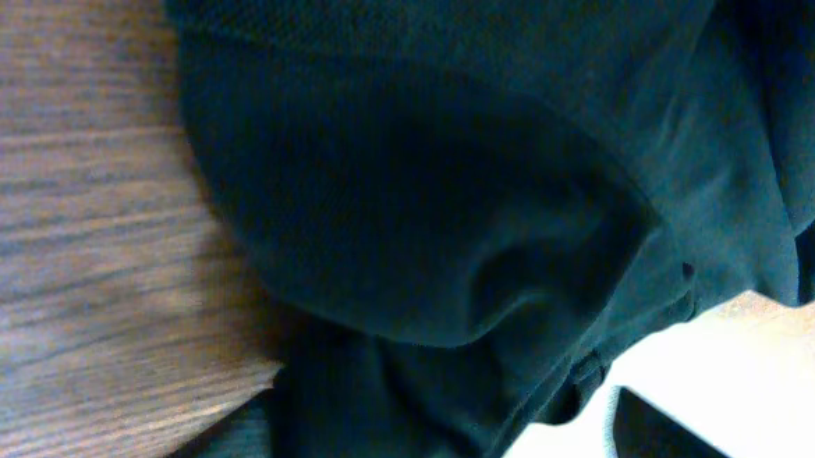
Tell me whether the fabric located at column 516, row 176 is above or below the gripper axis in the wrist view, and how far. Roughly is fine. -> Roughly 44 mm up.
Tell me how far into the scene the fabric located at column 516, row 176 sits, measured from the camera. Roughly is fine. -> Estimated at 98 mm.
How should I move, left or right, to get my gripper in line with the fabric located at column 516, row 176? -> Right for the fabric located at column 516, row 176.
